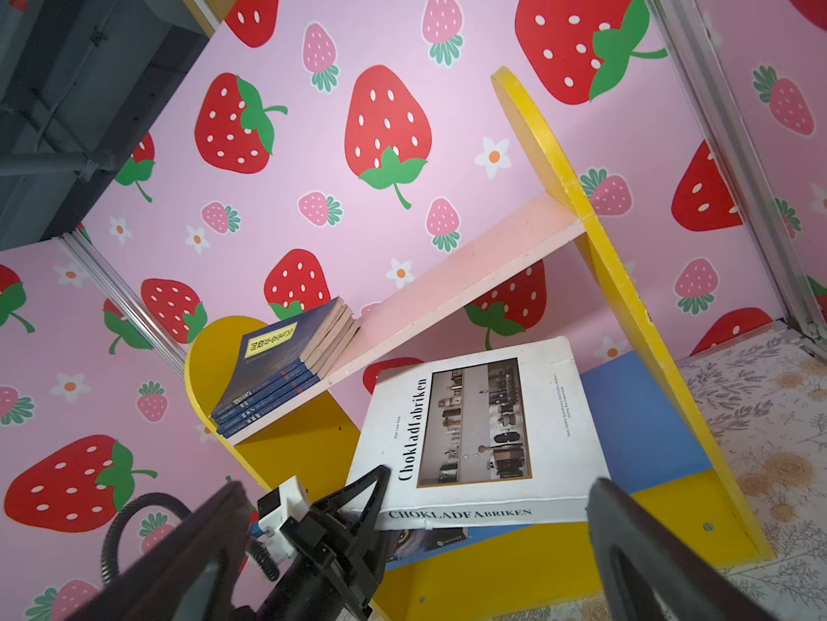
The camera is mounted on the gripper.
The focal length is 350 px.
Query: What would the camera-frame (x right, y up, z backward) coordinates of the thick white book be, in millimeters, if you shifted the origin to the gripper's fingertips?
Result: (65, -72, -262)
